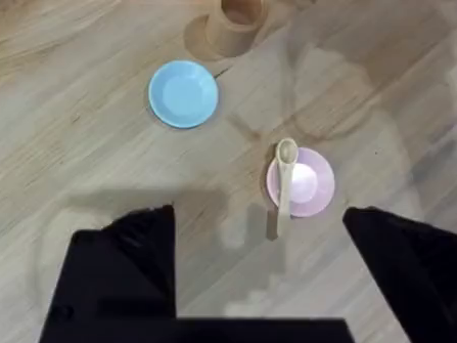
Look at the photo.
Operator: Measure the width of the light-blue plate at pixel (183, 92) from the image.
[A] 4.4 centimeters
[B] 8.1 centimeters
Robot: B
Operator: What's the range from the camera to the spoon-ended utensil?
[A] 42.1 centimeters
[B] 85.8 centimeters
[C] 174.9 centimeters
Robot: A
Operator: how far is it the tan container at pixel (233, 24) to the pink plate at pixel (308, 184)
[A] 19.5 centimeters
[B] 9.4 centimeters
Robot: A
